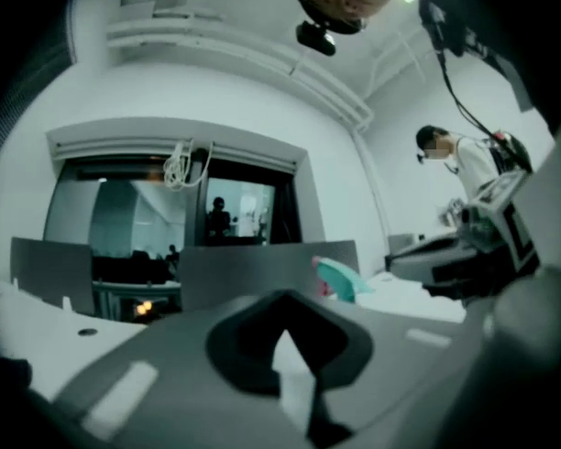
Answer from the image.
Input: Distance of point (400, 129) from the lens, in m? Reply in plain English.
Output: The picture puts point (400, 129) at a depth of 1.310 meters.
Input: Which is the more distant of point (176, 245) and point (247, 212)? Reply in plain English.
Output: Measured from the camera, the farther of point (176, 245) and point (247, 212) is point (247, 212).
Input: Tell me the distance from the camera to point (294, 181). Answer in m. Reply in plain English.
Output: Measured from the camera, point (294, 181) is 1.172 meters away.
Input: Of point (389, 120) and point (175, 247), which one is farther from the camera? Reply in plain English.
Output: Between point (389, 120) and point (175, 247), the one that lies farther from the camera is point (389, 120).
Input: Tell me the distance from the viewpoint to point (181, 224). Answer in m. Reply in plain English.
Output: From where the picture was taken, point (181, 224) is about 0.777 meters away.
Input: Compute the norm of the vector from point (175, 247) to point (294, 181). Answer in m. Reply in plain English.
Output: Measured in 3D, the distance from point (175, 247) to point (294, 181) is 1.025 meters.
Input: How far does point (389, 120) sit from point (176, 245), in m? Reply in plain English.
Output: The estimated distance from point (389, 120) to point (176, 245) is 2.873 meters.
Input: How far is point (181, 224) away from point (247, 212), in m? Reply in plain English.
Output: Point (181, 224) and point (247, 212) sit about 0.532 meters from each other.
